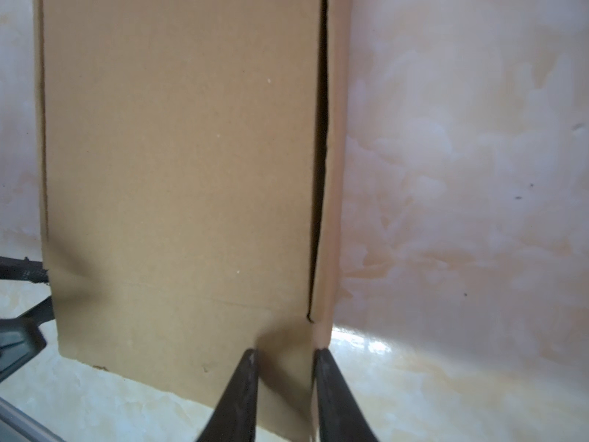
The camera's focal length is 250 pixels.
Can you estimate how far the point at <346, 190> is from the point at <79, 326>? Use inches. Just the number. 6.1
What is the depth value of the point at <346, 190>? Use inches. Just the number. 5.2
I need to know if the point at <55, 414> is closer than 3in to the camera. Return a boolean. false
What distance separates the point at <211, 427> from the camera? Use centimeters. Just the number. 5.9
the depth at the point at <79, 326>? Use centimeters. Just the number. 12.5
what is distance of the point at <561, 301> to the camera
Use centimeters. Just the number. 11.0
